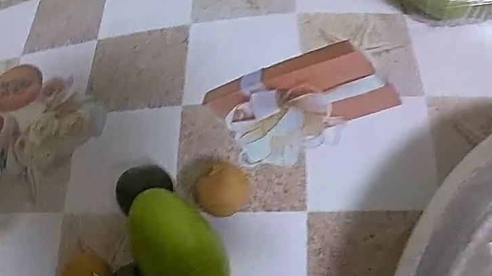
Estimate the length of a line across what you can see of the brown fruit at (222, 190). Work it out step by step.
Actual size ~ 2.5 cm
Edge pixels: (203, 171), (241, 209)
Size in the image = sqrt((241 - 203)**2 + (209 - 171)**2) = 54 px
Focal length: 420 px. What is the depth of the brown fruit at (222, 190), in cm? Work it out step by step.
Depth = focal length * actual size / size in the image = 420 * 2.5 / 54 = 19.4 cm
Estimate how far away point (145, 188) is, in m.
0.20
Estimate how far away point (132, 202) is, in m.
0.20
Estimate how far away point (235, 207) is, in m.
0.19
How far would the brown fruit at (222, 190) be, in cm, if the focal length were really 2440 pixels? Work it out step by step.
Depth = focal length * actual size / size in the image = 2440 * 2.5 / 54 = 113.0 cm
